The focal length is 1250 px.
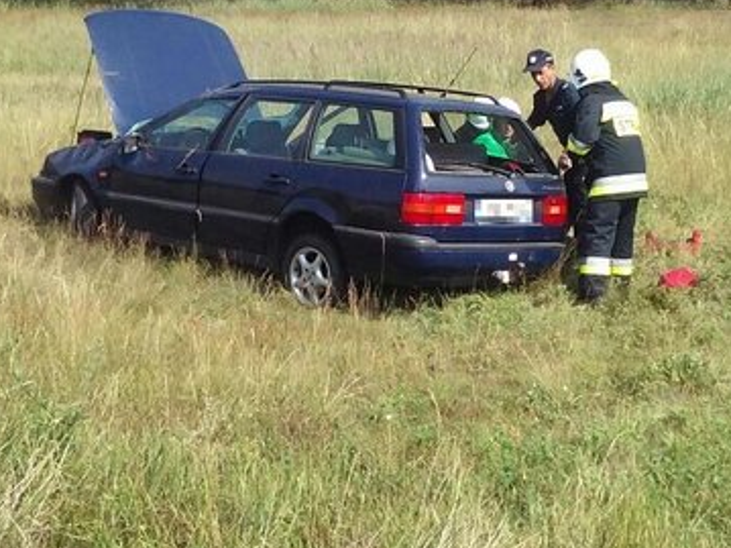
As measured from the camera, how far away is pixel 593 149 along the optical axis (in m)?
8.56

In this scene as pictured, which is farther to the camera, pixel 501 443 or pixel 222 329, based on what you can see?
pixel 222 329

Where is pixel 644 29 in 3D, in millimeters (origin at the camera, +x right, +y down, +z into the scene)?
(6861, -6007, 30278)

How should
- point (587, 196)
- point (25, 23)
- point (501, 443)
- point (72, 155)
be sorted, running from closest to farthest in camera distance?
point (501, 443)
point (587, 196)
point (72, 155)
point (25, 23)

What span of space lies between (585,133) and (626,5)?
128 feet

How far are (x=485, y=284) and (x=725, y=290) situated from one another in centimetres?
179

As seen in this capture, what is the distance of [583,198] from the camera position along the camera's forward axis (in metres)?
9.13

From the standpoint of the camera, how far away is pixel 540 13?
35573 mm

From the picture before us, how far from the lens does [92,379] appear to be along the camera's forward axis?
566 centimetres

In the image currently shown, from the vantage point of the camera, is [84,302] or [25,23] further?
[25,23]

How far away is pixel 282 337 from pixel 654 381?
83.0 inches

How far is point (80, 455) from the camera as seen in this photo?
4.37 metres

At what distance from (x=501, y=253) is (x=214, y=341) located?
2.29 m

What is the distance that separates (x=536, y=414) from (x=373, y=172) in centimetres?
241

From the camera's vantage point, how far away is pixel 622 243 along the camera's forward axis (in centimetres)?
869

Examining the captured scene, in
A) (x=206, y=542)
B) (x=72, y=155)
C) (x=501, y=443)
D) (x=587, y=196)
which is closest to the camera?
(x=206, y=542)

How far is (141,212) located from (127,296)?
5.79 ft

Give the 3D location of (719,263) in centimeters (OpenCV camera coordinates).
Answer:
(267, -8, 929)

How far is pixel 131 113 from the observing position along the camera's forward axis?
1088cm

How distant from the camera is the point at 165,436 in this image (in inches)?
186

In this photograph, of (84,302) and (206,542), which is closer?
(206,542)

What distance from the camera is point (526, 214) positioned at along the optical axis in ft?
27.1

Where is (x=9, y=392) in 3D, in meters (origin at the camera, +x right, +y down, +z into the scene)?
(-1.45, 0.48, 5.12)
